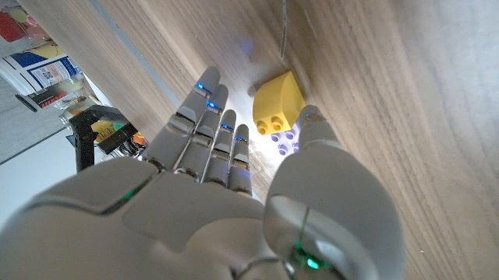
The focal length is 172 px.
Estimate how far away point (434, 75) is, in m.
0.104
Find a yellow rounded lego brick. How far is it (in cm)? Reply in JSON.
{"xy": [281, 101], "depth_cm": 12.7}
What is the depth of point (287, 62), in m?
0.145
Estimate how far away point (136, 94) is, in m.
0.329
